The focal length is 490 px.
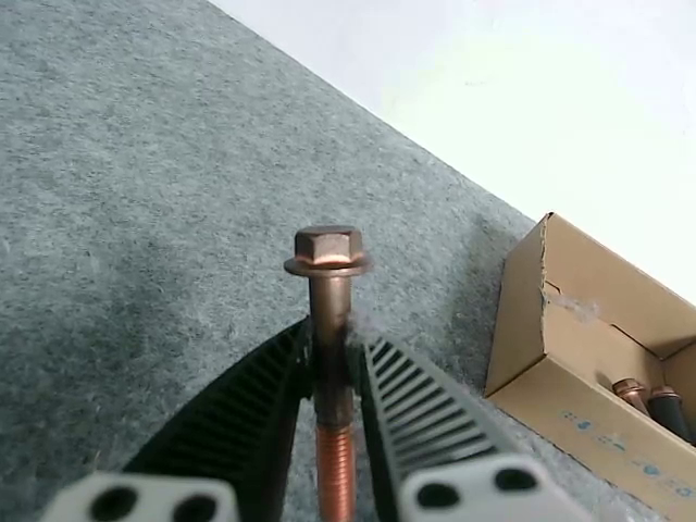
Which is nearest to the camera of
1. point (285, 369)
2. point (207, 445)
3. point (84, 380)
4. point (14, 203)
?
point (207, 445)

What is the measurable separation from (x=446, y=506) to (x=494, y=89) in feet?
1.320

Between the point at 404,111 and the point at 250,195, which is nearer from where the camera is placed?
the point at 250,195

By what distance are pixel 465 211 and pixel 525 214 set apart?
83 mm

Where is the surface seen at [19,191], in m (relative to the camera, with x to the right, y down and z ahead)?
(-0.152, -0.032, 0.227)

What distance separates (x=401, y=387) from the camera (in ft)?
0.313

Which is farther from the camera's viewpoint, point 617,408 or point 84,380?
point 617,408

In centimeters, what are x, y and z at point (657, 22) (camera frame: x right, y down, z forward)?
(22.8, -17.5, 36.0)

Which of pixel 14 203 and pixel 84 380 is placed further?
pixel 14 203

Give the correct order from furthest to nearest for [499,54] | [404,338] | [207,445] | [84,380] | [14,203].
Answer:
[499,54] → [404,338] → [14,203] → [84,380] → [207,445]

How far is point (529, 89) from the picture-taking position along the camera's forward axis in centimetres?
40.6

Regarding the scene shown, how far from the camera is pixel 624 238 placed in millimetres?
442

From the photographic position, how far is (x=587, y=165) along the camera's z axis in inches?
16.58

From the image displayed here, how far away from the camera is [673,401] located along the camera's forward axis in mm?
326

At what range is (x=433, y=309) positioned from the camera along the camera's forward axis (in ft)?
0.998

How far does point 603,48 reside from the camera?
0.378m

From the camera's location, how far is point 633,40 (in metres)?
0.370

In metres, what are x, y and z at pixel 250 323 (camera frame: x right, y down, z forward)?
(-0.047, 0.030, 0.235)

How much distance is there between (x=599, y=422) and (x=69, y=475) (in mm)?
237

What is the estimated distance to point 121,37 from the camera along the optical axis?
34.7cm

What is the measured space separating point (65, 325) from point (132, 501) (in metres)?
0.146

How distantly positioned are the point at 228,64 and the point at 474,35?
199mm

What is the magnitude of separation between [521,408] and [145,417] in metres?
0.189
